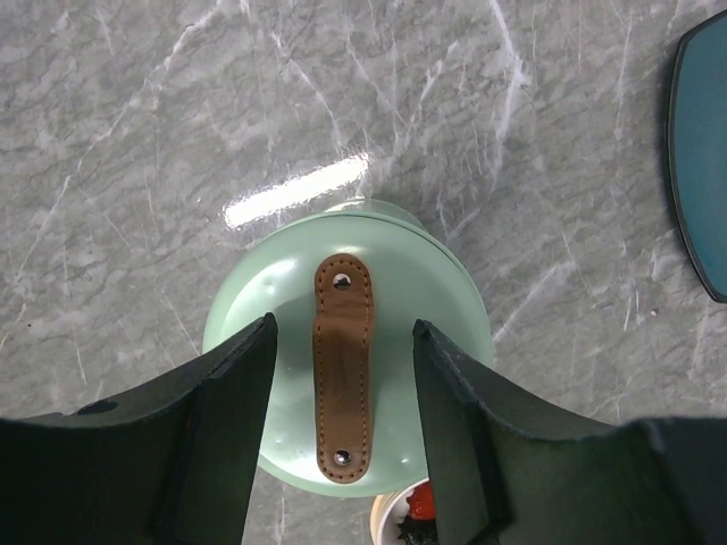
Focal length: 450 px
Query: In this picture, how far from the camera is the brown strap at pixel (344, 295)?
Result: 6 in
